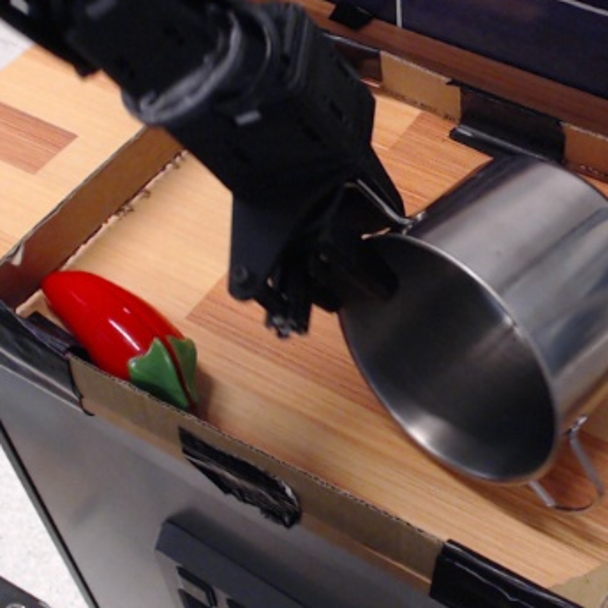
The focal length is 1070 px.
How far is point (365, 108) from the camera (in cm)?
32.0
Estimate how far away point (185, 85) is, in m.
0.291
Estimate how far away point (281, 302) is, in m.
0.317
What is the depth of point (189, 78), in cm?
29.2
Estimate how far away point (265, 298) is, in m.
0.313
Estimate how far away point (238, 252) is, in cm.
31.4
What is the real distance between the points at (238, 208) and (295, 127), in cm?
3.9
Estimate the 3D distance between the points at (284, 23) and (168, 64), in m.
0.033
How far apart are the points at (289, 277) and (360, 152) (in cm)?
4.5
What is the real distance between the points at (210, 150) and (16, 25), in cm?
6.5
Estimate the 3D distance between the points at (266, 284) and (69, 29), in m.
0.090
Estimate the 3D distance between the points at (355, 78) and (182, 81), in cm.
5.2
